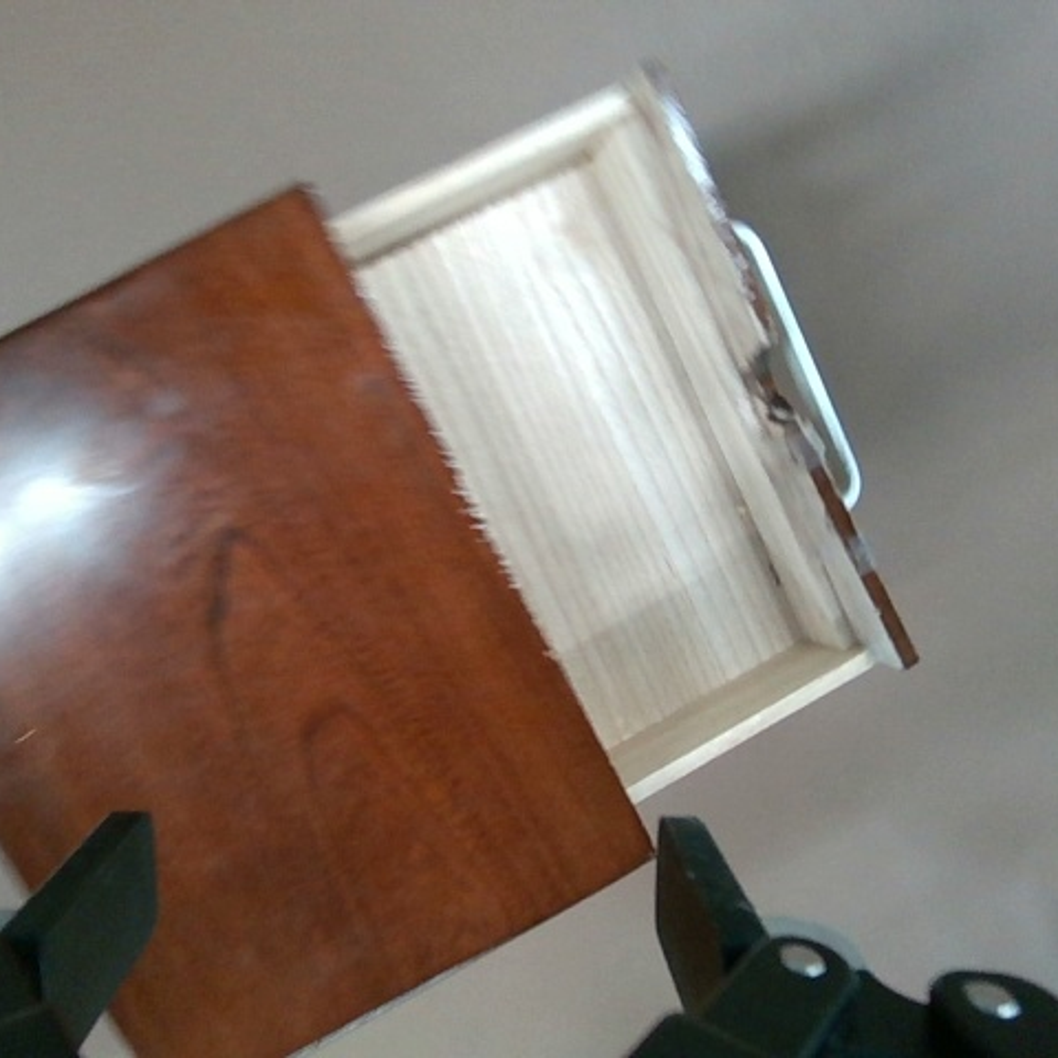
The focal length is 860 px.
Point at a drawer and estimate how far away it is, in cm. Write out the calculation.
Position in the image: (567, 296)
Endpoints: (497, 143), (783, 715)
Span in pixels = sqrt((783 - 497)**2 + (715 - 143)**2) = 640 px
Real span ~ 32.8 cm
Distance from the camera = focal length * real span / span in pixels = 860 * 32.8 / 640 = 44.1 cm
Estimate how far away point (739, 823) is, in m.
0.64
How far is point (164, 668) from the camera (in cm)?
37.2
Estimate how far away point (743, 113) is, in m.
0.58
